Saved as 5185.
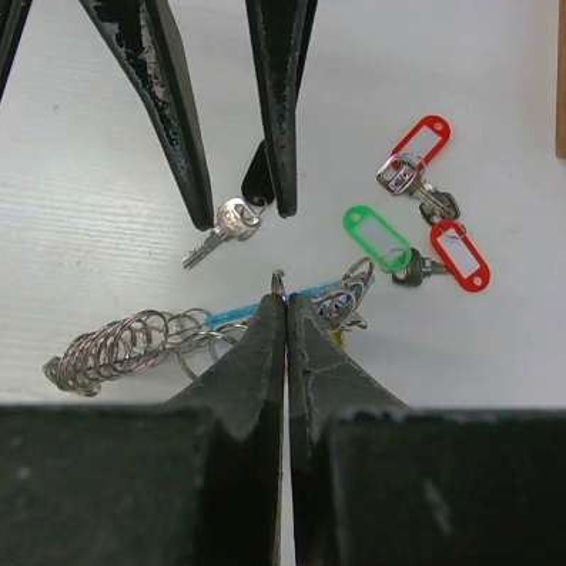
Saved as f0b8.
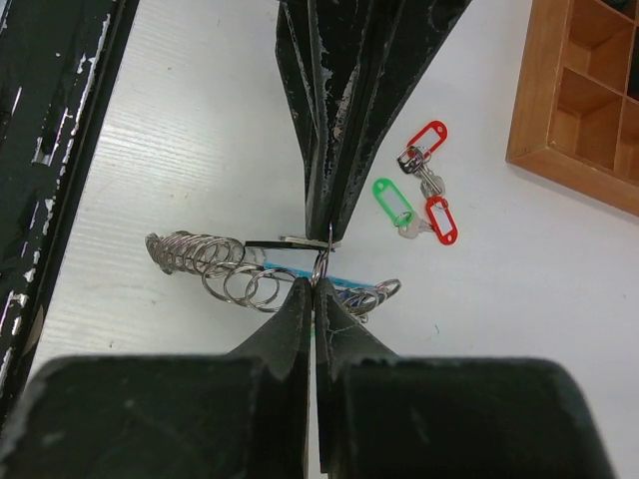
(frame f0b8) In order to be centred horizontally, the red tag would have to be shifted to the left.
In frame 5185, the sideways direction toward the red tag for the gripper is right.
